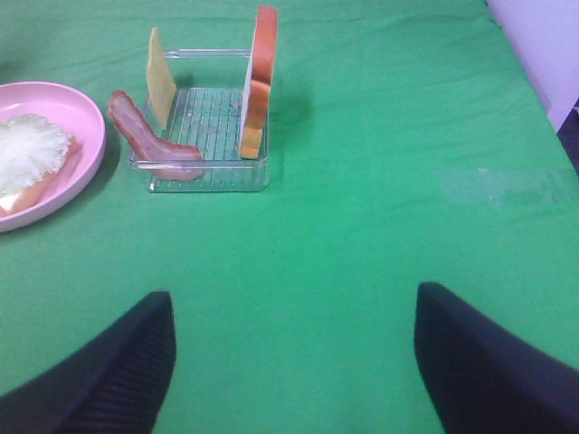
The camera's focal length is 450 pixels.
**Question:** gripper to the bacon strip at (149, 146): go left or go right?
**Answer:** Left.

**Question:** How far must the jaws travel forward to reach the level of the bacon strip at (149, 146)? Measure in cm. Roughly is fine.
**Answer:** 34 cm.

